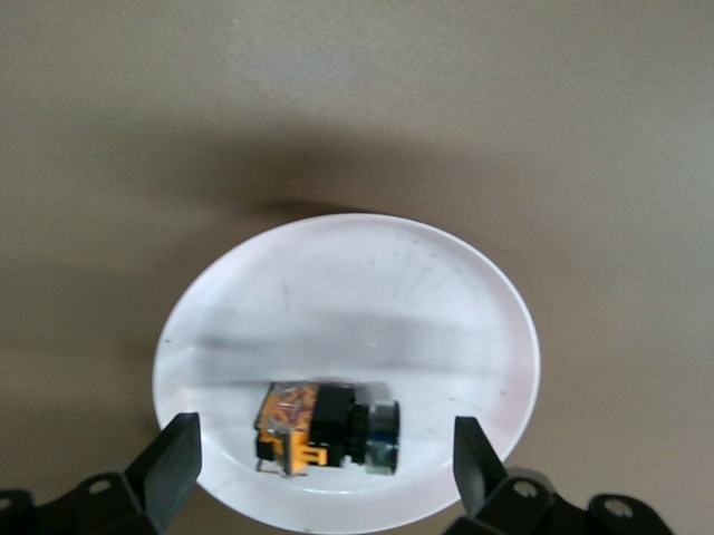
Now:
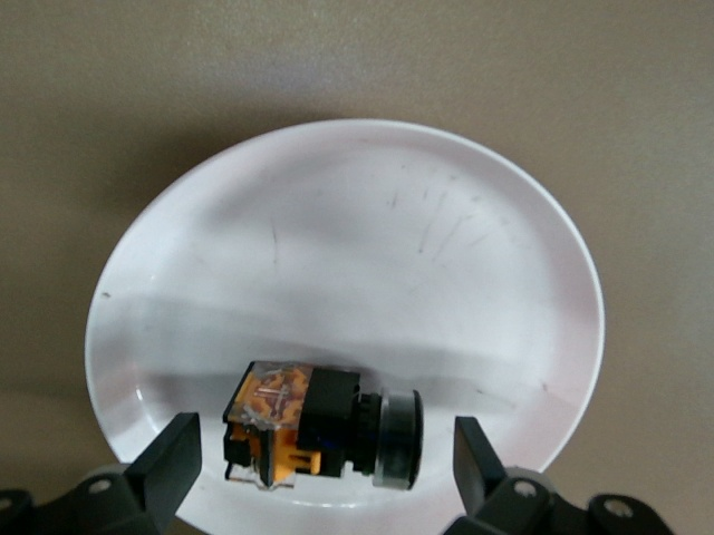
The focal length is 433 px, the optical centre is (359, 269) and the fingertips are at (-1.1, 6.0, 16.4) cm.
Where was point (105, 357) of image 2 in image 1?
[167, 383]
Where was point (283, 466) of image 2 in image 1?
[299, 460]
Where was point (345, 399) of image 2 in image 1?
[342, 409]
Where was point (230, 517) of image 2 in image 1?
[263, 504]
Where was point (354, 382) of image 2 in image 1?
[350, 396]
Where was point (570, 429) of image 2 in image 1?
[524, 424]
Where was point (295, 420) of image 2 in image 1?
[306, 426]
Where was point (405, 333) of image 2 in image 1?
[388, 356]
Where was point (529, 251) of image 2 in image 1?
[478, 290]
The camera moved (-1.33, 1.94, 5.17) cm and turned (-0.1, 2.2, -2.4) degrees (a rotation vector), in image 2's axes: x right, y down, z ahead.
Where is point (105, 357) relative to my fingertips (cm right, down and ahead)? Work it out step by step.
In image 1: (167, 383)
Lens distortion: small
Without the rotation = (167, 383) rotated by (0.1, -2.2, 2.4) degrees = (142, 376)
Shift in x = 142 − 105 = 37 px
Pixels from centre = 142 − 359 = -217 px
Depth = (focal length × move right − pixels from centre × move ahead) / shift = (433 × (-1.33) − (-217) × 5.17) / 37 = (-575.89 − (-1121.89)) / 37 = 546 / 37 = 14.8 cm
Right of the camera = (x − centre x) × depth / focal length = (105 − 359) × 14.8 / 433 = -8.7 cm
Down from the camera = (y − centre y) × depth / focal length = (357 − 269) × 14.8 / 433 = 3.0 cm
From the fingertips = (right, down, depth) − fingertips = (-8.7, 3.0, 14.8) − (-1.1, 6.0, 16.4) = (-7.6, -3.0, -1.6) cm
Between the fingers? no
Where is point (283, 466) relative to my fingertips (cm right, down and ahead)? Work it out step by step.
In image 1: (299, 460)
Lens distortion: small, but the shift is too small to rely on once the turn is undone
Estimated depth ≈ 14.6 cm
Right of the camera = (x − centre x) × depth / focal length = (283 − 359) × 14.6 / 433 = -2.6 cm
Down from the camera = (y − centre y) × depth / focal length = (466 − 269) × 14.6 / 433 = 6.6 cm
From the fingertips = (right, down, depth) − fingertips = (-2.6, 6.6, 14.6) − (-1.1, 6.0, 16.4) = (-1.5, 0.6, -1.8) cm
Between the fingers? yes
